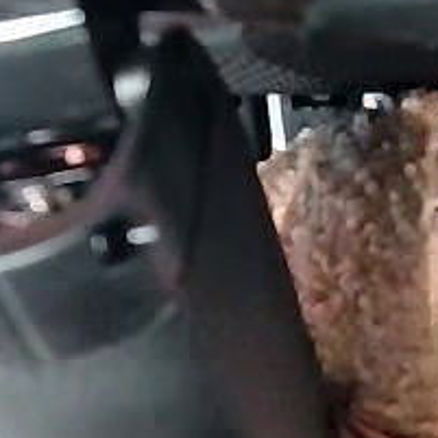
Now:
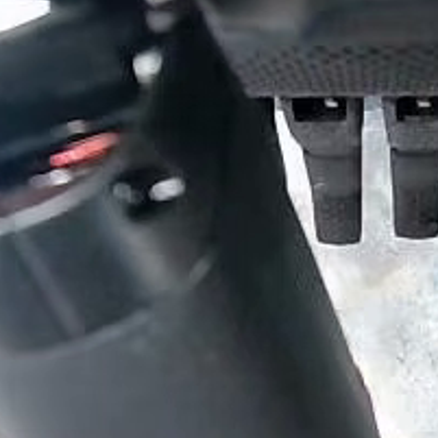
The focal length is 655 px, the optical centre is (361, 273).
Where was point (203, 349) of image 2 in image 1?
on the gripper
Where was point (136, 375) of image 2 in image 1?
on the gripper
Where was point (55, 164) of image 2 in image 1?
moved
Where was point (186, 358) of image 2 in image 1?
on the gripper
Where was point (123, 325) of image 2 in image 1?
on the gripper
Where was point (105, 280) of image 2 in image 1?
on the gripper
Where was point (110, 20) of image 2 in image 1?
on the gripper
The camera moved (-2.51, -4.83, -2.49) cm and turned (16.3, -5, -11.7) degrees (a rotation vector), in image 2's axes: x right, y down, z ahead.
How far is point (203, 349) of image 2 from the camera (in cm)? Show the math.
In image 1: it moves with the camera, so can't triangulate
Estimated depth ≈ 6.9 cm
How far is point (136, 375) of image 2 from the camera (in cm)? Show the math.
In image 1: it moves with the camera, so can't triangulate
Estimated depth ≈ 6.6 cm
